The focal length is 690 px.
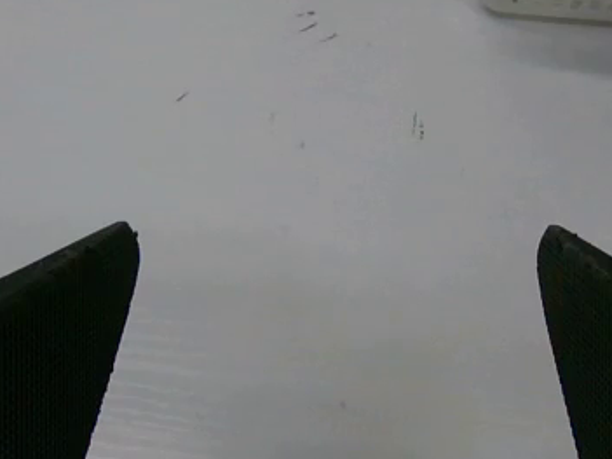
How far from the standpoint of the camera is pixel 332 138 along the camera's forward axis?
12.55 inches

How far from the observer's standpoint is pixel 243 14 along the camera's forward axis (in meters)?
0.362

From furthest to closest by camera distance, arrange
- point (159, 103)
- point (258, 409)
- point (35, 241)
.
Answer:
point (159, 103) → point (35, 241) → point (258, 409)

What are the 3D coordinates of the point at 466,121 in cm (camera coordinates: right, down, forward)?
(7.7, -5.2, 32.2)

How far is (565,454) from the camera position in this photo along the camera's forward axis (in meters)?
0.248

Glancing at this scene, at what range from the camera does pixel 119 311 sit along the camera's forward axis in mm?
145

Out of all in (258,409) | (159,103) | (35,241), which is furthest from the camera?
(159,103)

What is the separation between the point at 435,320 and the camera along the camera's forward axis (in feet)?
0.897

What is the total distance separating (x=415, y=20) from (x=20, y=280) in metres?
0.292

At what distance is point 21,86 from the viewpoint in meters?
0.339

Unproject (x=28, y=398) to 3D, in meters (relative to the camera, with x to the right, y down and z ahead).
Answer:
(-0.041, 0.025, 0.109)

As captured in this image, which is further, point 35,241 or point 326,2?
point 326,2

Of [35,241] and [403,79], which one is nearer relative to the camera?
[35,241]

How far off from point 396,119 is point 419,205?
49mm

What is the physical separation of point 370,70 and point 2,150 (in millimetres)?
177

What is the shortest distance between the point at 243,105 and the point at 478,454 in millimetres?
186

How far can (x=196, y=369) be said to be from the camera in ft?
0.876

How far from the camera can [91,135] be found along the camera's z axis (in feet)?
1.062

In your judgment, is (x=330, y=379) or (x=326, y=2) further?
(x=326, y=2)

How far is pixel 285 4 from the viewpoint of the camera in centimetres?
36.6

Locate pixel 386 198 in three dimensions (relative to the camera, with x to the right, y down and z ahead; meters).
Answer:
(0.036, -0.014, 0.302)

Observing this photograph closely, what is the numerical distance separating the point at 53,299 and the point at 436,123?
24.0 centimetres

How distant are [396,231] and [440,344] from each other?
2.05 inches
